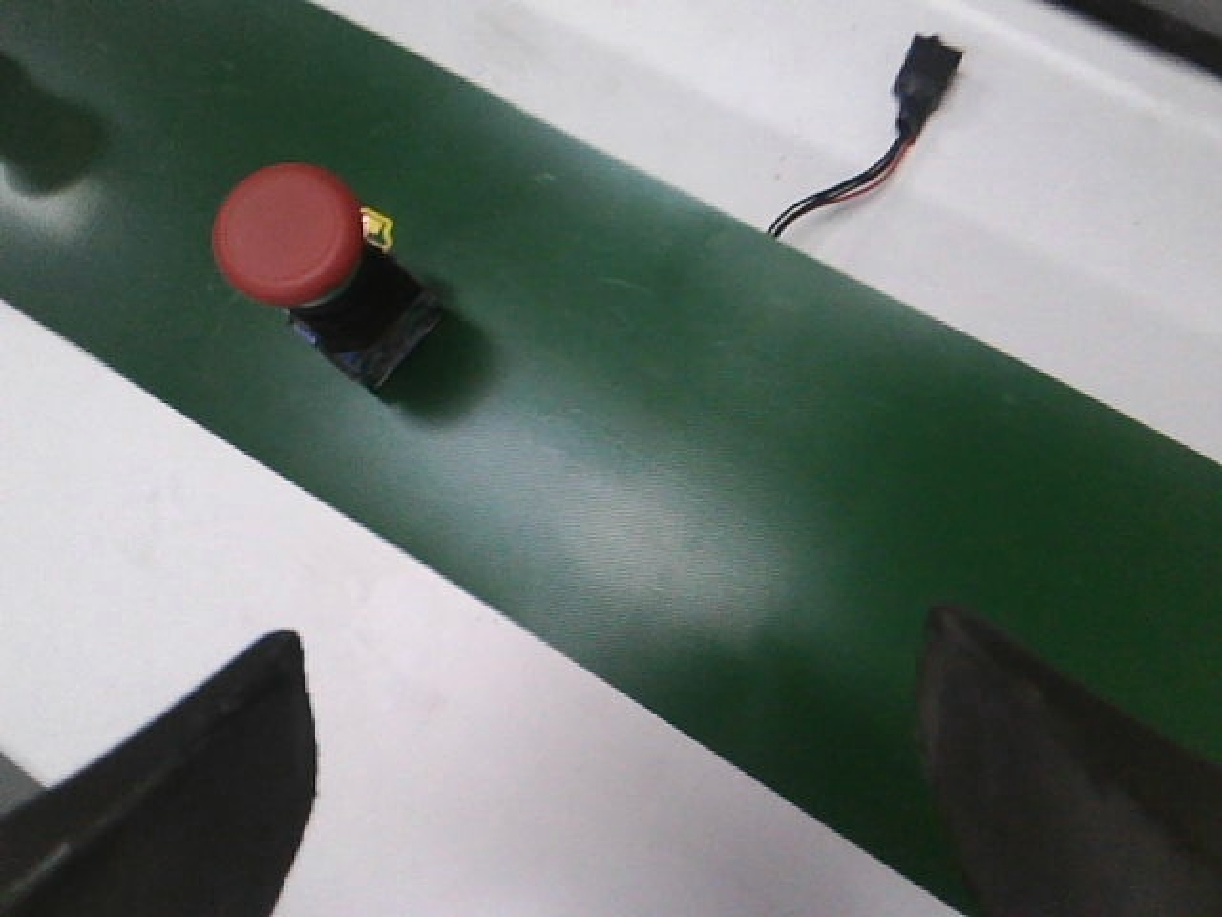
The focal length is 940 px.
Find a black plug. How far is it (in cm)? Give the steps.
Position in the image: (923, 81)
Edge pixels: (901, 133), (940, 41)
Apparent size = sqrt((940 - 901)**2 + (133 - 41)**2) = 100 px
Actual size ~ 3.7 cm
Depth = focal length * actual size / apparent size = 940 * 3.7 / 100 = 34.8 cm
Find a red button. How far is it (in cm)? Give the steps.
Position in the image: (287, 230)
Edge pixels: (212, 234), (361, 234)
Apparent size = 361 - 212 = 149 px
Actual size ~ 3.4 cm
Depth = focal length * actual size / apparent size = 940 * 3.4 / 149 = 21.4 cm
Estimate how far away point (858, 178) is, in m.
0.363
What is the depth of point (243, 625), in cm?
36.0
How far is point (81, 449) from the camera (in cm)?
38.0
